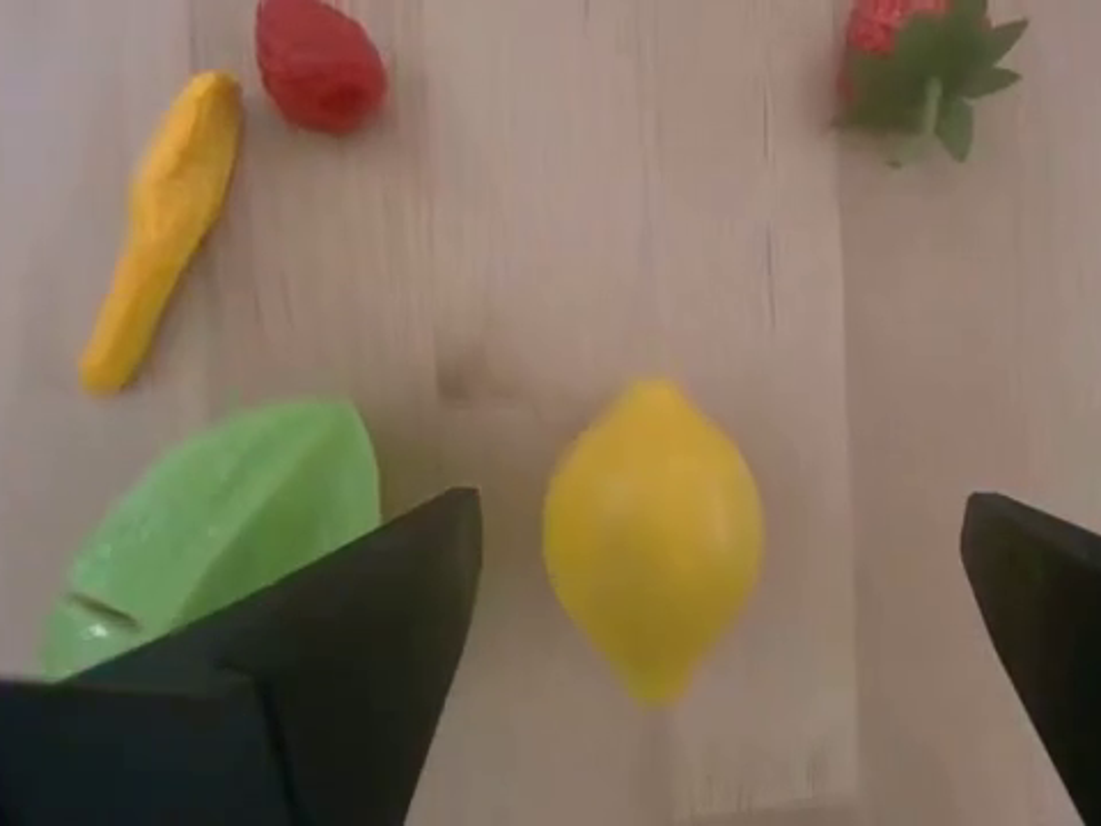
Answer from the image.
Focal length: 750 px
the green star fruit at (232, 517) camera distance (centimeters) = 12
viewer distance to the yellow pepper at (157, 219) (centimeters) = 14
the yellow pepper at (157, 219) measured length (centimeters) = 7
